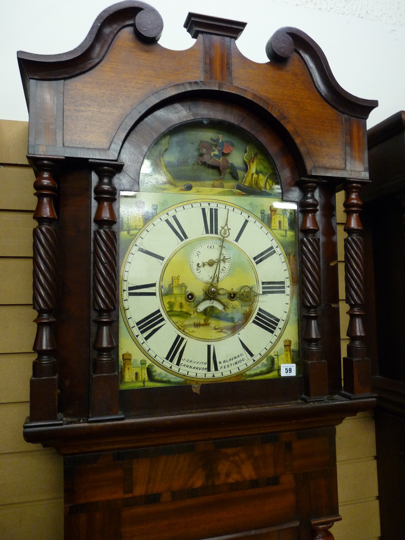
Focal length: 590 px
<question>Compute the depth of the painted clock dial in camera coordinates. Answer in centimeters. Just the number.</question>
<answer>110.4</answer>
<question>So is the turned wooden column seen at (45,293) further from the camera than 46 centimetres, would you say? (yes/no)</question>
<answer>yes</answer>
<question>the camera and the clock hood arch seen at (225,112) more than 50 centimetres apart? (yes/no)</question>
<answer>yes</answer>
